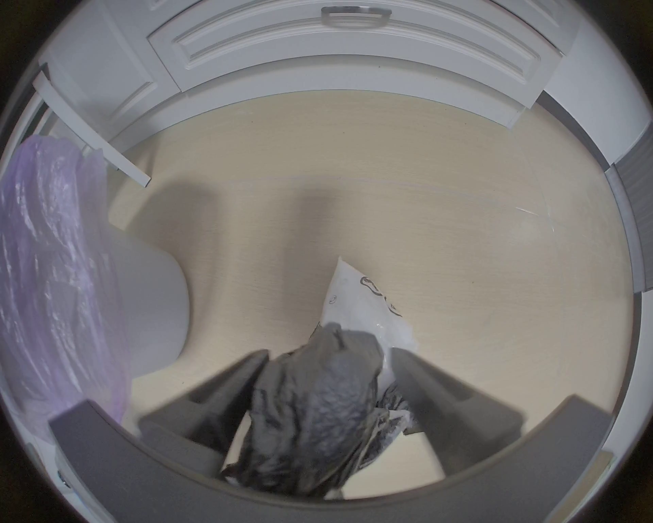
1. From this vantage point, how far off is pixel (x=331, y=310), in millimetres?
around 140 mm
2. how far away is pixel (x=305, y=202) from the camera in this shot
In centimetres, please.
around 21.9 cm
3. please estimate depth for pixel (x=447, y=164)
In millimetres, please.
around 217 mm
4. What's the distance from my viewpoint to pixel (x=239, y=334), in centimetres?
around 18.6 cm
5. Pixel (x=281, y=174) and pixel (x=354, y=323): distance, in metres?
around 0.219 m
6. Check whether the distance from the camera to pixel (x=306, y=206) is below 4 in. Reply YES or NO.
NO
